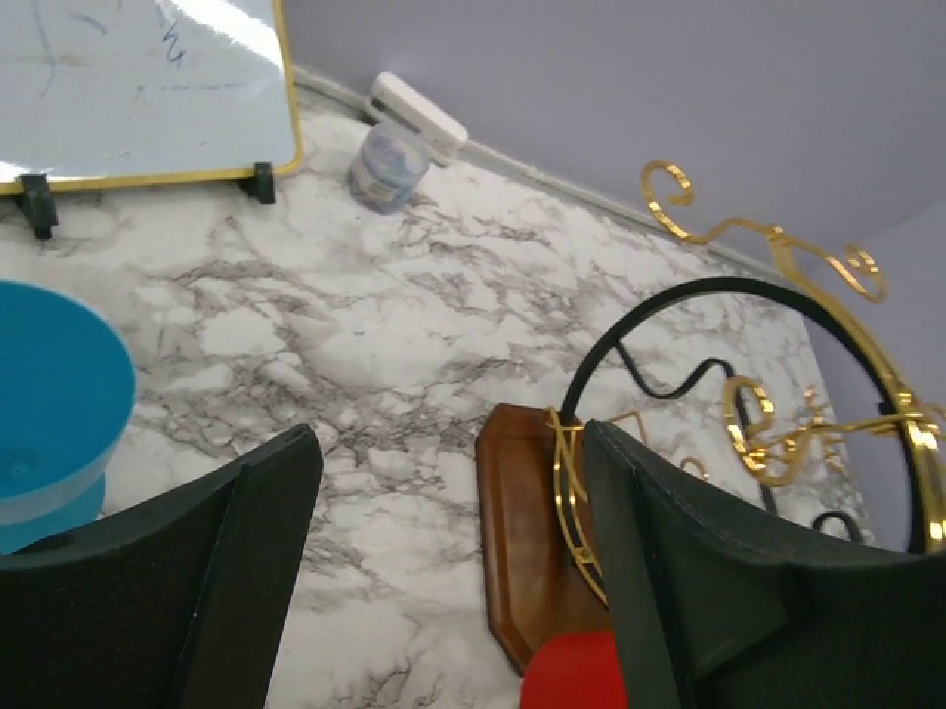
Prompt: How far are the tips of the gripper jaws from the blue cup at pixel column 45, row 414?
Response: ~22.9 centimetres

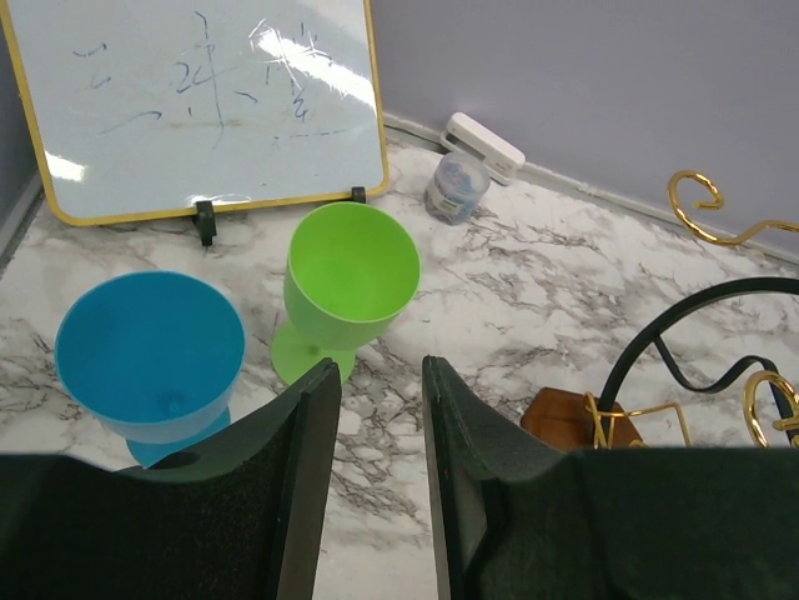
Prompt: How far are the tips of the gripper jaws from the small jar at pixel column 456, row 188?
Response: ~38.8 centimetres

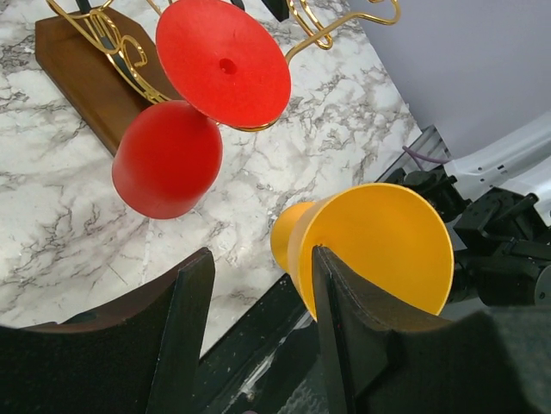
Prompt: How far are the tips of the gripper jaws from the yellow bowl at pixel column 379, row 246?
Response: ~8.7 centimetres

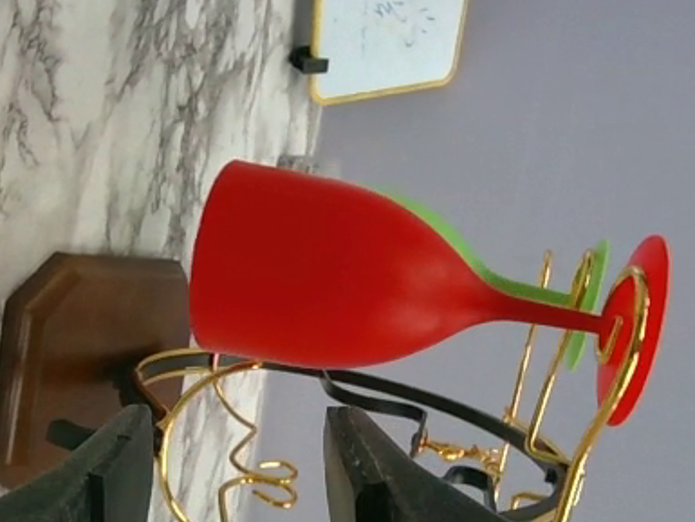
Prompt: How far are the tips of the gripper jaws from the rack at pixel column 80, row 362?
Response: ~26.5 centimetres

